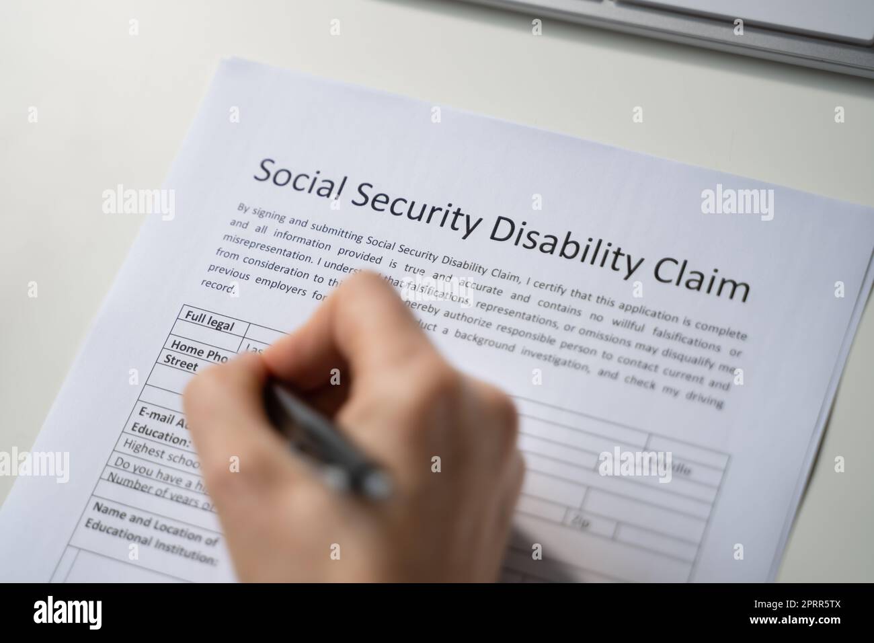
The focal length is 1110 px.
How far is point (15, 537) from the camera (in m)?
0.36
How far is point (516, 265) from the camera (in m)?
0.38
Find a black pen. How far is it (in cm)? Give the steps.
Location: (325, 444)
Endpoints: (264, 391), (387, 497)
Apparent span = √((387 − 264)² + (497 − 391)²) = 162 px
True span ≈ 4.0 cm
Depth = focal length × true span ÷ apparent span = 1110 × 4.0 ÷ 162 = 27.4 cm
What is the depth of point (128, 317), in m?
0.39
